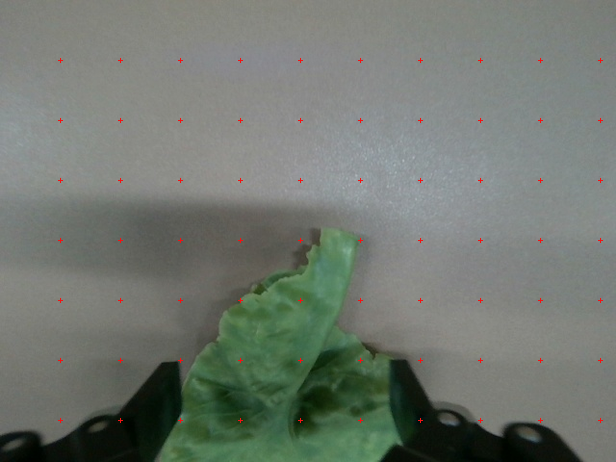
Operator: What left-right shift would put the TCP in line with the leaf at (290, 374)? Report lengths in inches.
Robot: right 0.1 inches
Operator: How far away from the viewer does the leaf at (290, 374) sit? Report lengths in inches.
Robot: 6.0 inches
